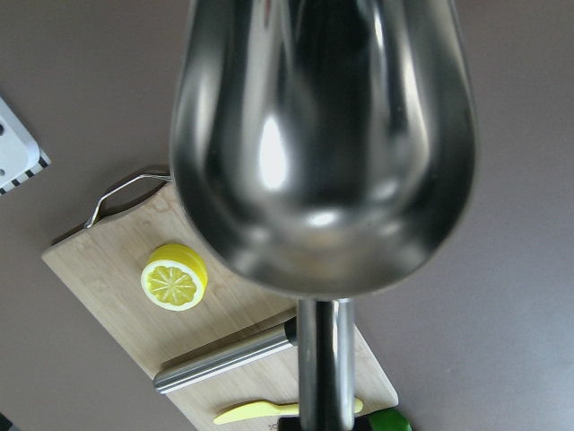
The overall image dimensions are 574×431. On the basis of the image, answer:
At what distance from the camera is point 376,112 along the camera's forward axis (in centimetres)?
11.7

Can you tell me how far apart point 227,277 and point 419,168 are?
310mm

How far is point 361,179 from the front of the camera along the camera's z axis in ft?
0.380

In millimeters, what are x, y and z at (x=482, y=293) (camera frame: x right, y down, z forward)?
(187, 76, 399)

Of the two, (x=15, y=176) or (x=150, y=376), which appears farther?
(x=150, y=376)

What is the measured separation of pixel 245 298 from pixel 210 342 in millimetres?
69

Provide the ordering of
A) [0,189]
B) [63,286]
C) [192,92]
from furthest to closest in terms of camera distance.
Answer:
[63,286], [0,189], [192,92]

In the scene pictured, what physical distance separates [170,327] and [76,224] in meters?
0.139

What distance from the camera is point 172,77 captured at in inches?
13.29

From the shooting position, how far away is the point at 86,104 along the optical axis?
353 mm

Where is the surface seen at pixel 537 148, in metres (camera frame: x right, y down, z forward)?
(0.203, -0.053, 0.338)

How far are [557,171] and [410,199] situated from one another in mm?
295

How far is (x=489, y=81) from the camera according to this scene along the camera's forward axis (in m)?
0.319

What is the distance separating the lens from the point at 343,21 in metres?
0.117

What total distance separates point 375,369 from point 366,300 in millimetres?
80

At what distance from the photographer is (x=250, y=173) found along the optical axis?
119 millimetres

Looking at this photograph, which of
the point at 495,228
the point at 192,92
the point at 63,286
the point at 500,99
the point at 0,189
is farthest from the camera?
the point at 63,286

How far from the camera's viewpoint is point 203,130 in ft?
0.407

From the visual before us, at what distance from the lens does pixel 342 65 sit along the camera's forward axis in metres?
0.116

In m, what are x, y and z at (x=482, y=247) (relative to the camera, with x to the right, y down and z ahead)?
(0.178, 0.030, 0.379)

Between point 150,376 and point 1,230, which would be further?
point 150,376

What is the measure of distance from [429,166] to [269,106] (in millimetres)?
50

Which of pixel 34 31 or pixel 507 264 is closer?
pixel 34 31
